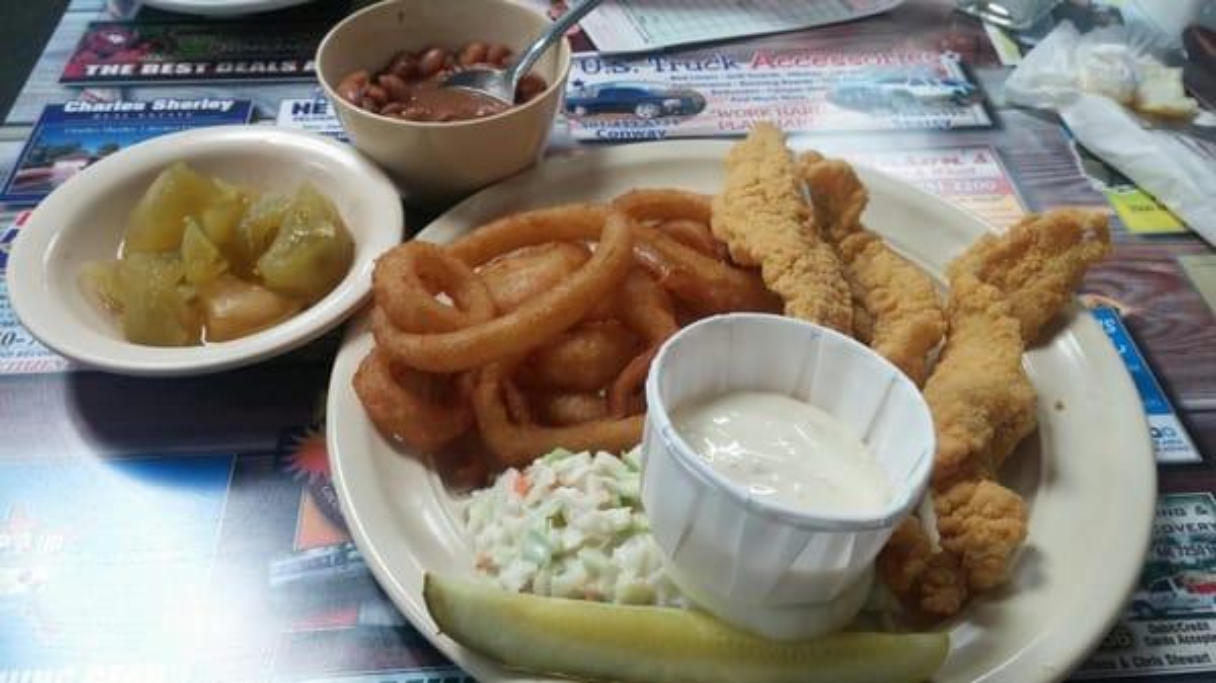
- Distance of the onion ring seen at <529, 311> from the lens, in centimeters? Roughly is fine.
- 42 centimeters.
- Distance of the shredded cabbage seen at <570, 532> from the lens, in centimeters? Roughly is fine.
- 38 centimeters.
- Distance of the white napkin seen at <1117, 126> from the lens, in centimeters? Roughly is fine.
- 57 centimeters.
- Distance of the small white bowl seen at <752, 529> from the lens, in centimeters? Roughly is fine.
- 34 centimeters.
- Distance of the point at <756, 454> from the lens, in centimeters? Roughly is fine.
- 36 centimeters.
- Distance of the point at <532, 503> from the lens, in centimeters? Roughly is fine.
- 39 centimeters.
